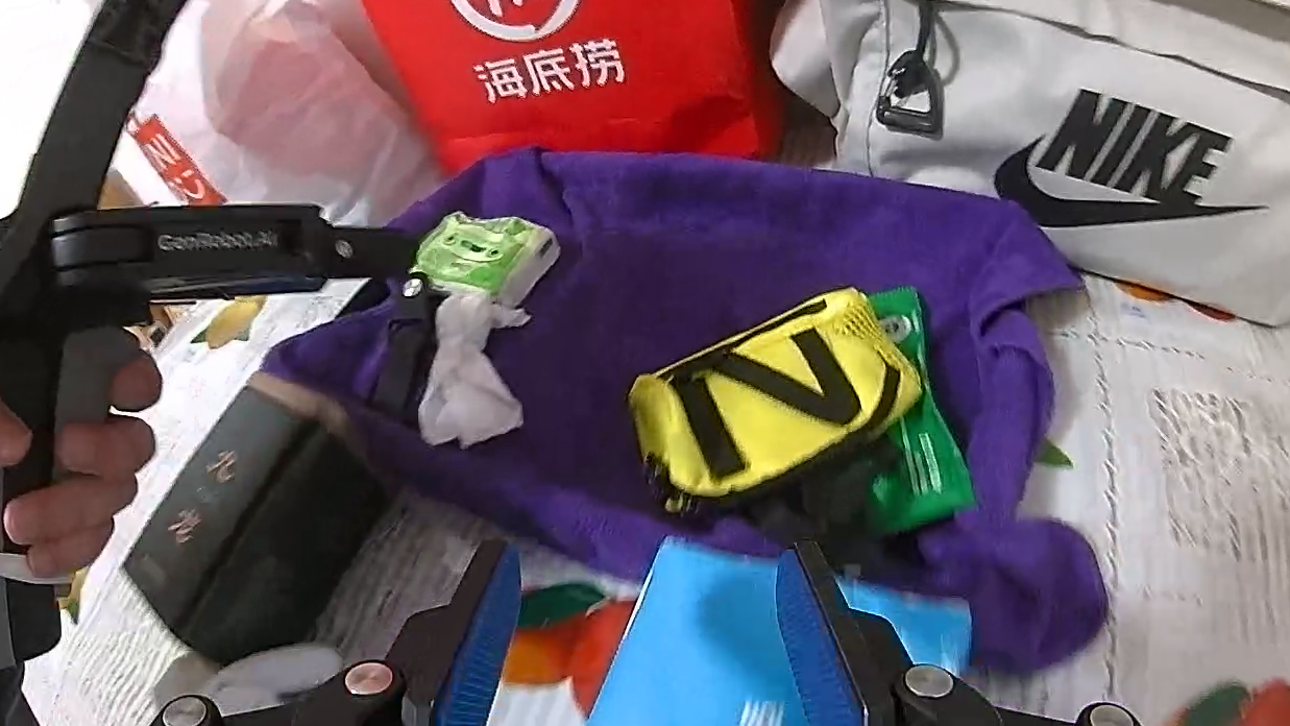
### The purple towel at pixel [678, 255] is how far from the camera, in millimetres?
336 millimetres

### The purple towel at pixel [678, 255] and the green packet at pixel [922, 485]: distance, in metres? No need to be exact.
0.19 metres

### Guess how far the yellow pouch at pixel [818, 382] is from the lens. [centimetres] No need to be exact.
23 centimetres

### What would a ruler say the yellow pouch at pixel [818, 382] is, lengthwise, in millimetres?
101 millimetres

